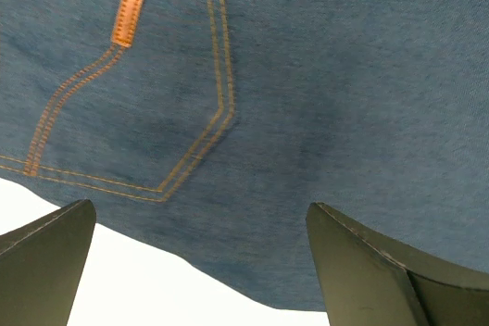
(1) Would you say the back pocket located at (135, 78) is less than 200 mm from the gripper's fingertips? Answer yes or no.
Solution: yes
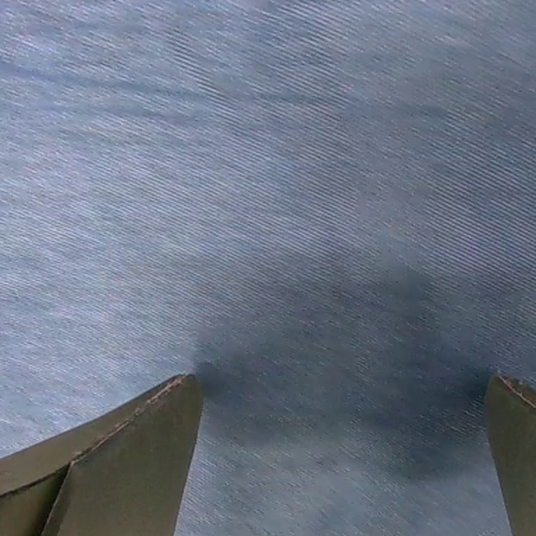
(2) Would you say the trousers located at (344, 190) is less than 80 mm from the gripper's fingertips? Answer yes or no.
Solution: yes
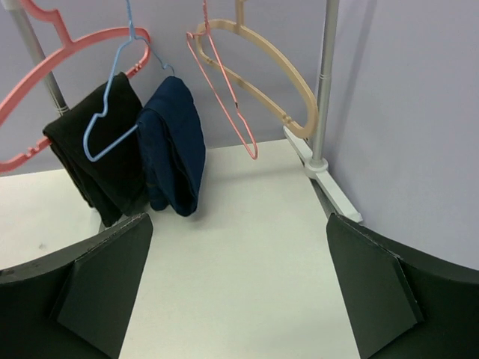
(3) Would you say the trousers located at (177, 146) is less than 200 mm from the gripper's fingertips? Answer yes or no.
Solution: no
